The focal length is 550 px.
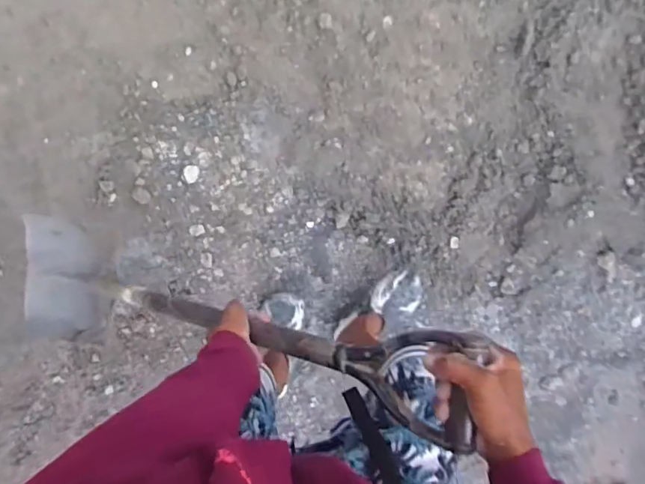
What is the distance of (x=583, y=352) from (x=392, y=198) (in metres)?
0.693

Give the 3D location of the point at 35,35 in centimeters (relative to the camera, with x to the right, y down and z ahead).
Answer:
(-70.2, -50.5, 135.4)

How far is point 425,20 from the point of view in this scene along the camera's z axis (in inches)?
54.90

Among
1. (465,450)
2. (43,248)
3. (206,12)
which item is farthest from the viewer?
(206,12)

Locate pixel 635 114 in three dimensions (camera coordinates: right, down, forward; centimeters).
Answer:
(82.2, -33.5, 145.5)

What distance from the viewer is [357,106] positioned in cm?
141.1

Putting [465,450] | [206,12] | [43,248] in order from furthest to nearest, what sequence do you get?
[206,12]
[43,248]
[465,450]

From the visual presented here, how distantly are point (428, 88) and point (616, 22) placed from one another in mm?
519

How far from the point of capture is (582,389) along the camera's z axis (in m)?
1.567

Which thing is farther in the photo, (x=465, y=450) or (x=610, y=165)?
(x=610, y=165)

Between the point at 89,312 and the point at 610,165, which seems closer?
the point at 89,312

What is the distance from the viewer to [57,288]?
111.5cm

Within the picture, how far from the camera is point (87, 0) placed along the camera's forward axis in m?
1.361

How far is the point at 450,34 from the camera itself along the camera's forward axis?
4.605 ft

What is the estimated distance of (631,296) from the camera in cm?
149.0

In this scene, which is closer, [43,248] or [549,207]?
[43,248]

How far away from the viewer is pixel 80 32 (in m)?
1.362

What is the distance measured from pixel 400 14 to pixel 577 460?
4.431 feet

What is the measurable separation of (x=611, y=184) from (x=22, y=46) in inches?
59.79

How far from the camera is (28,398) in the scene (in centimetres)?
145.6

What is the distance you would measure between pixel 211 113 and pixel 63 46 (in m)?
0.398

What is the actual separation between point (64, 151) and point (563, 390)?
1482 mm

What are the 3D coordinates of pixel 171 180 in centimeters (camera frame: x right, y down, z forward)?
(-37.7, -15.4, 137.8)
